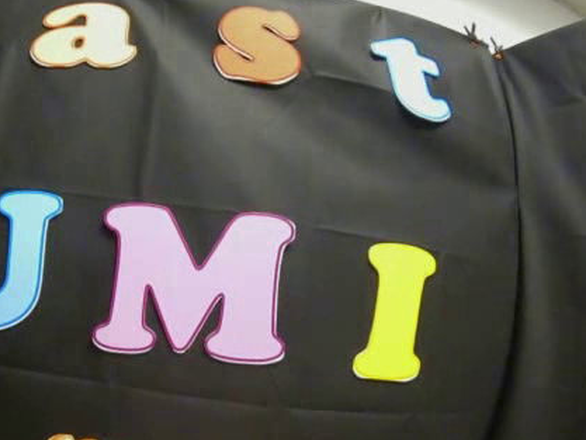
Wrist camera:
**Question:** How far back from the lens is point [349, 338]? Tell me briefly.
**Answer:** Its depth is about 898 mm.

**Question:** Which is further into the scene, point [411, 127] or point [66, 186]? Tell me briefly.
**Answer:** Looks like point [411, 127].

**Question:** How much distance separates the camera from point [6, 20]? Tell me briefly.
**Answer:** That's 853 mm.

